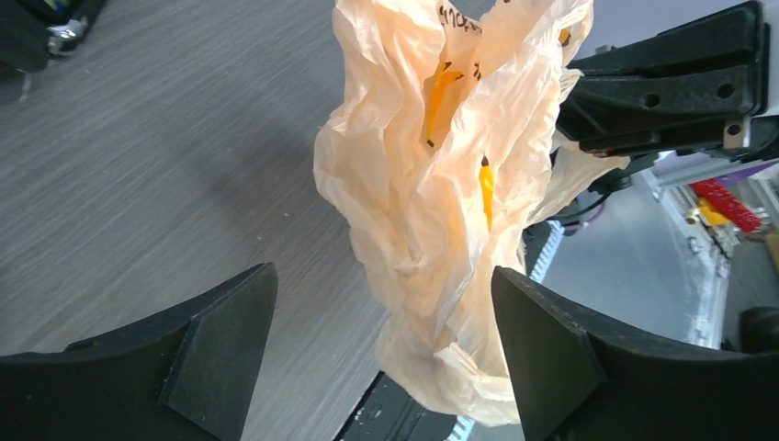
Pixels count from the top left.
> State the lateral offset of the bag near [432, 211] with respect to the gripper tips.
1.9 cm to the right.
> Say the depth of the bag near [432, 211].
15.1 cm.
